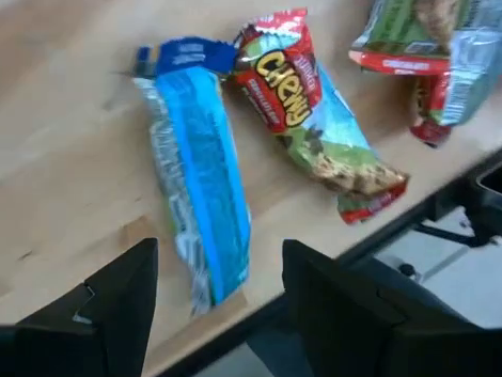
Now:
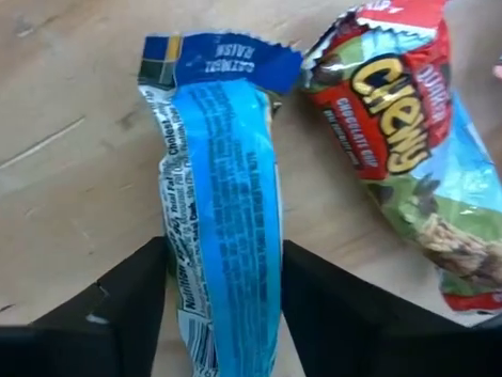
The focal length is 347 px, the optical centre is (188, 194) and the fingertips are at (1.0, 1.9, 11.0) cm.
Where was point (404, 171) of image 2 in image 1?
[297, 124]
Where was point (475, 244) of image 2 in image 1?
[348, 170]
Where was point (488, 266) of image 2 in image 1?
[358, 184]
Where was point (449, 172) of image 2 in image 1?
[327, 124]
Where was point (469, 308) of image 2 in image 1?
[355, 218]
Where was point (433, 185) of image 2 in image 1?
[318, 133]
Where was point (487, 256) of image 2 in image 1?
[356, 177]
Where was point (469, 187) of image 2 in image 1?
[342, 133]
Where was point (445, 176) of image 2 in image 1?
[326, 127]
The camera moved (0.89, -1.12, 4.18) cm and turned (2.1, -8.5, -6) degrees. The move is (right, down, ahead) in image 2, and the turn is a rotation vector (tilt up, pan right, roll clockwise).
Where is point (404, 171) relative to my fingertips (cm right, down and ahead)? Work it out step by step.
Same point in image 1: (297, 124)
Lens distortion: small
Without the rotation = (297, 124) rotated by (-2.1, 8.5, 6) degrees = (362, 148)
Shift in x = 362 - 404 = -42 px
Pixels from centre = 362 - 188 = 174 px
Depth = (focal length · move right - pixels from centre · move ahead) / shift = (347 · 0.89 - 174 · 4.18) / (-42) = (308.83 - 727.32) / (-42) = -418.49 / (-42) = 10.0 cm
Right of the camera = (x - centre x) · depth / focal length = (404 - 188) · 10.0 / 347 = 6.2 cm
Down from the camera = (y - centre y) · depth / focal length = (171 - 194) · 10.0 / 347 = -0.7 cm
Offset = (right, down, depth) - fingertips = (6.2, -0.7, 10.0) - (1.0, 1.9, 11.0) = (5.2, -2.6, -1.0) cm
Between the fingers? no
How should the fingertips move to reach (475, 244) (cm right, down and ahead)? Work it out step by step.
Same point in image 1: (348, 170)
Lens distortion: small
Without the rotation = (348, 170) rotated by (-2.1, 8.5, 6) degrees = (416, 202)
Shift in x = 416 - 475 = -59 px
Pixels from centre = 416 - 188 = 228 px
Depth = (focal length · move right - pixels from centre · move ahead) / shift = (347 · 0.89 - 228 · 4.18) / (-59) = (308.83 - 953.04) / (-59) = -644.21 / (-59) = 10.9 cm
Right of the camera ≈ 9.2 cm
Down from the camera ≈ 1.6 cm
Offset = (right, down, depth) - fingertips = (9.2, 1.6, 10.9) - (1.0, 1.9, 11.0) = (8.2, -0.3, -0.1) cm
Between the fingers? no
